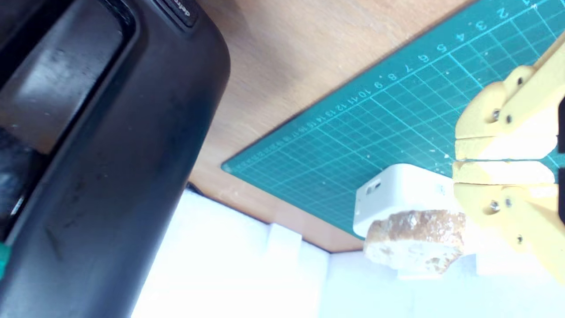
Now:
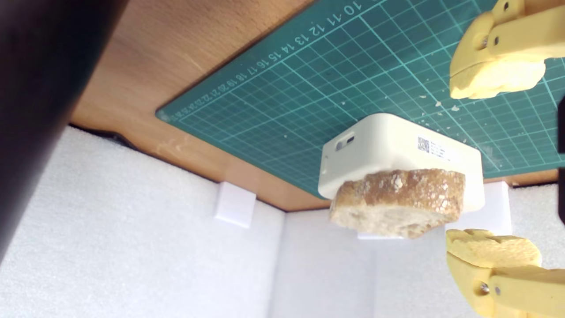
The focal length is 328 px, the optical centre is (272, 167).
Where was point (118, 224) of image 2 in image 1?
[187, 257]
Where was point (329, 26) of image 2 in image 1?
[349, 104]
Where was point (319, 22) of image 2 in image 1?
[342, 102]
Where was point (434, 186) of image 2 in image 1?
[441, 223]
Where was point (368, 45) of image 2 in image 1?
[380, 116]
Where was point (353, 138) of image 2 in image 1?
[379, 183]
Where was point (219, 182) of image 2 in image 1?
[269, 223]
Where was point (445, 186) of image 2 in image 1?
[450, 223]
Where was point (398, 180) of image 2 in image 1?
[413, 219]
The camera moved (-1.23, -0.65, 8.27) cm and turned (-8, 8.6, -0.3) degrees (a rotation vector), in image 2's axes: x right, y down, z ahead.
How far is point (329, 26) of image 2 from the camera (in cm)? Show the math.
Same point in image 1: (349, 104)
Lens distortion: small
Corrected for the turn = (349, 104) rotated by (8, -8.6, 0.3) degrees = (301, 57)
Parallax in y = 57 − 26 = 31 px
Pixels from centre = 57 − 167 = -110 px
Depth = (focal length × move down − pixels from centre × move ahead) ÷ parallax = (328 × (-0.65) − (-110) × 8.27) ÷ 31 = (-213.2 − (-909.7)) ÷ 31 = 696.5 ÷ 31 = 22.5 cm
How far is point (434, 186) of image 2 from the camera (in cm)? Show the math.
Same point in image 1: (441, 223)
Lens distortion: small
Corrected for the turn = (441, 223) rotated by (8, -8.6, 0.3) degrees = (381, 175)
Parallax in x = 381 − 434 = -53 px
Pixels from centre = 381 − 272 = 109 px
Depth = (focal length × move right − pixels from centre × move ahead) ÷ parallax = (328 × (-1.23) − 109 × 8.27) ÷ (-53) = (-403.44 − 901.43) ÷ (-53) = -1304.87 ÷ (-53) = 24.6 cm
